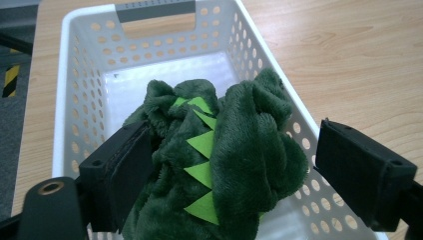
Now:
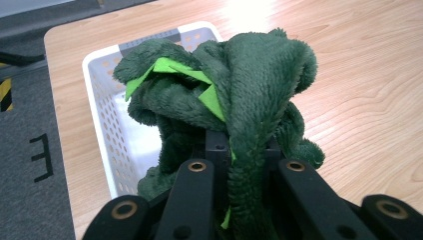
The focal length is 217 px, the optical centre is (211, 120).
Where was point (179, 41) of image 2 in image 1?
[193, 13]
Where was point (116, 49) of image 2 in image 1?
[111, 8]
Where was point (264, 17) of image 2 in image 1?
[296, 11]
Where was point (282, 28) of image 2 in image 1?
[317, 24]
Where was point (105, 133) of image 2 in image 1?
[71, 106]
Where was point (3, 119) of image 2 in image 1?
[3, 105]
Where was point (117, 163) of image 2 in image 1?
[80, 152]
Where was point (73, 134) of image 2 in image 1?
[43, 113]
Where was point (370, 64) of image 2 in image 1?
out of view
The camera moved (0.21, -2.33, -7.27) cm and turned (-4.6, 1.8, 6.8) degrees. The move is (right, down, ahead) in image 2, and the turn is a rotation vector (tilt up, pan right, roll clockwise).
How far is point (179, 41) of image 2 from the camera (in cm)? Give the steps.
In image 1: (193, 13)
Lens distortion: small
Without the rotation = (193, 13) rotated by (4.6, -1.8, -6.8) degrees = (171, -7)
Disparity in y = -7 - 41 = -48 px
Pixels from centre = -7 - 120 = -127 px
Depth = (focal length * move down - pixels from centre * move ahead) / disparity = (217 * (-2.33) - (-127) * (-7.27)) / (-48) = (-505.61 - 923.29) / (-48) = -1428.9 / (-48) = 29.8 cm
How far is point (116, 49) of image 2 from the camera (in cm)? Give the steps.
In image 1: (111, 8)
Lens distortion: small
Without the rotation = (111, 8) rotated by (4.6, -1.8, -6.8) degrees = (83, -3)
Disparity in y = -3 - 49 = -52 px
Pixels from centre = -3 - 120 = -123 px
Depth = (focal length * move down - pixels from centre * move ahead) / disparity = (217 * (-2.33) - (-123) * (-7.27)) / (-52) = (-505.61 - 894.21) / (-52) = -1399.82 / (-52) = 26.9 cm
